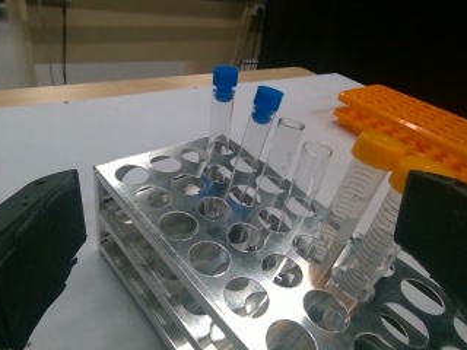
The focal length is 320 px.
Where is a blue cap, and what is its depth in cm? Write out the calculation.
Location: (269, 96)
Endpoints: (259, 123), (271, 87)
Size in the image = √((271 − 259)² + (123 − 87)²) = 38 px
Actual size ≈ 2.2 cm
Depth = focal length × actual size ÷ size in the image = 320 × 2.2 ÷ 38 = 18.5 cm
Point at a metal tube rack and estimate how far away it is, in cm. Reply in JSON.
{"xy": [222, 267], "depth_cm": 14.0}
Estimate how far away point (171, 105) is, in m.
0.442
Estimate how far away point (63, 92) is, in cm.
46.8
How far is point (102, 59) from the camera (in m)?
1.554
